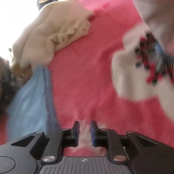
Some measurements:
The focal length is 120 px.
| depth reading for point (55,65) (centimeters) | 31 |
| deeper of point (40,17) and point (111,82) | point (40,17) |
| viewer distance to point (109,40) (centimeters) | 22 |
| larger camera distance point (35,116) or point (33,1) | point (33,1) |
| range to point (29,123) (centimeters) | 24 |
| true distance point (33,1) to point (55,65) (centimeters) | 206 |
